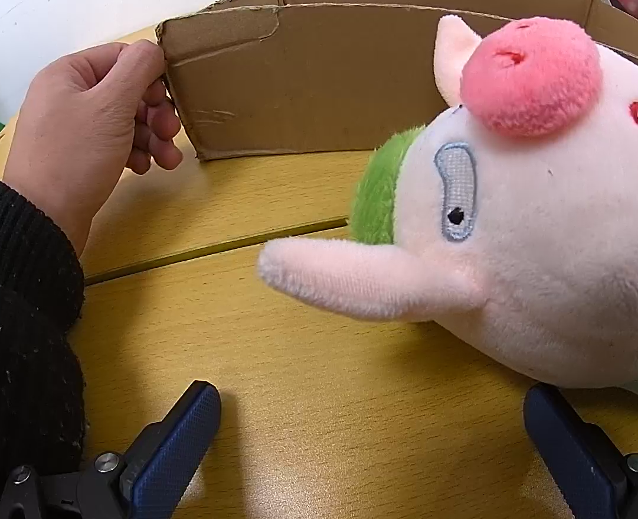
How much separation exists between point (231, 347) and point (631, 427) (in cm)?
15.0

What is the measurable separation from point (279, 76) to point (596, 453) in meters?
0.182

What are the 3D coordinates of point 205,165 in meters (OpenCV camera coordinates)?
(-0.067, -0.055, 0.200)

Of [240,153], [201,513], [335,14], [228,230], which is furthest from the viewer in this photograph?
[240,153]

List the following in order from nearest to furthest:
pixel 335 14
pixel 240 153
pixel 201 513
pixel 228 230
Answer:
pixel 201 513 < pixel 335 14 < pixel 228 230 < pixel 240 153

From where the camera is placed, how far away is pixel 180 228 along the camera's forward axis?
16.8 cm

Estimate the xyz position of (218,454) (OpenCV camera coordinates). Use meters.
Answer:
(-0.035, 0.062, 0.102)

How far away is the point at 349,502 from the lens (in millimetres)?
88

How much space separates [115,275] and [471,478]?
17.2 centimetres

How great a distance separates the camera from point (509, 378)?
10.4cm

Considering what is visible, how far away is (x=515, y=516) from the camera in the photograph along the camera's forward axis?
7.6 cm

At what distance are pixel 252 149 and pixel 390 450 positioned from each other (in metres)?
0.164

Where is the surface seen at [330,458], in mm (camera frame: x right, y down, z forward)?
(2, 60, 98)

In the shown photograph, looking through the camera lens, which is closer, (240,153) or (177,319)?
(177,319)

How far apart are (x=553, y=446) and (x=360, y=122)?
0.163m

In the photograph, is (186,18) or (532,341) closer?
(532,341)

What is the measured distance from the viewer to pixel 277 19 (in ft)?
0.421

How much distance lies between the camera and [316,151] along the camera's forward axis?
193 millimetres

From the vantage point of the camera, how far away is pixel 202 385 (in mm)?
102

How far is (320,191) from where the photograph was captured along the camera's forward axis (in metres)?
0.172

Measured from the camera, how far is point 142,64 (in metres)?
0.122

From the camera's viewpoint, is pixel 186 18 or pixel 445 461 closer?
pixel 445 461

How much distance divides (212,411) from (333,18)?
6.01 inches
